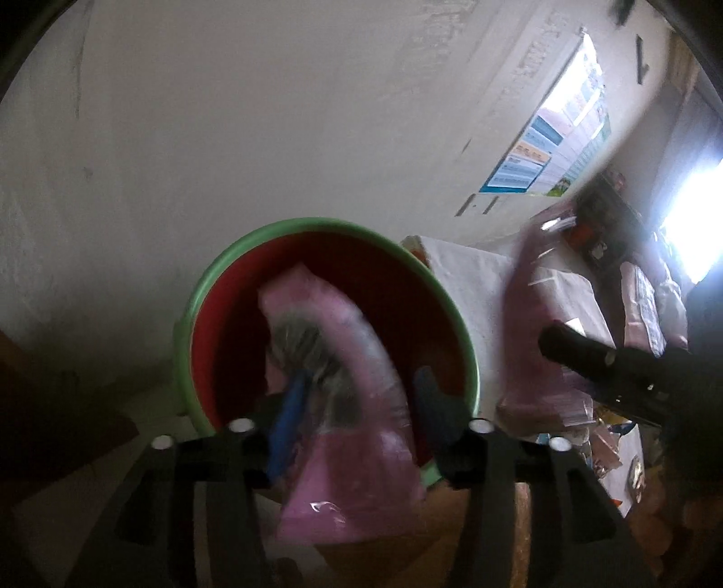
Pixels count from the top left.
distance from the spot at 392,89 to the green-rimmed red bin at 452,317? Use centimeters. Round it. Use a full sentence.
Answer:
Taking depth into account, the spot at 392,89 and the green-rimmed red bin at 452,317 are 29 centimeters apart.
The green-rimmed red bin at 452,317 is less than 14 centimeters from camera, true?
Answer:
nope
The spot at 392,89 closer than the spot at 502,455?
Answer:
nope
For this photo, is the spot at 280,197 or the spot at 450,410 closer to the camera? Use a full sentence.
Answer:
Between the spot at 450,410 and the spot at 280,197, the nearer to the camera turns out to be the spot at 450,410.
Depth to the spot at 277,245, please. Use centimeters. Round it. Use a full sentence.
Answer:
Measured from the camera, the spot at 277,245 is 23 centimeters away.
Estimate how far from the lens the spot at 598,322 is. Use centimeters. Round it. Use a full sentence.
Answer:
The camera sees the spot at 598,322 at a depth of 45 centimeters.
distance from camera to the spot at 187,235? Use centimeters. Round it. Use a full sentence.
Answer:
The z-distance from the camera to the spot at 187,235 is 29 centimeters.
